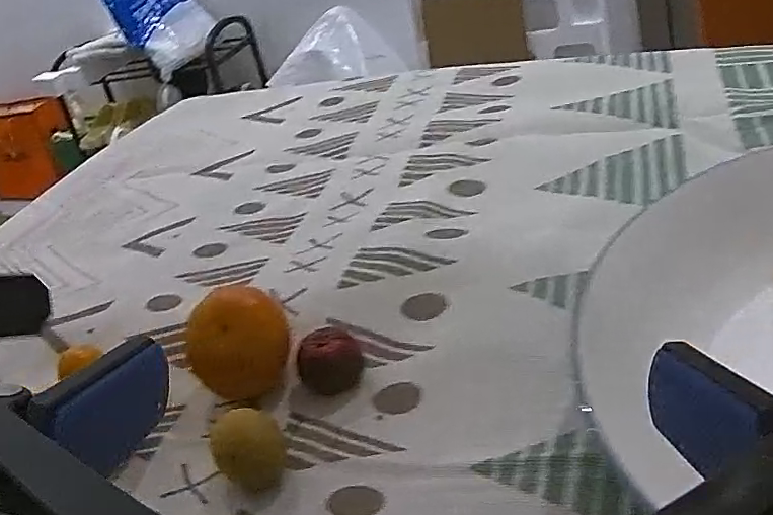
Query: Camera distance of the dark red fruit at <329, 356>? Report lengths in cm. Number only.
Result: 26.6
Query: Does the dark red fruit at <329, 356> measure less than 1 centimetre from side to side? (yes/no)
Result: No
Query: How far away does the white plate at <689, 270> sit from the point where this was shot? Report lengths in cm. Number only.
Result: 25.0
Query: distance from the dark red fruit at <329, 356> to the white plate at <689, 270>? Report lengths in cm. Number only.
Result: 13.1
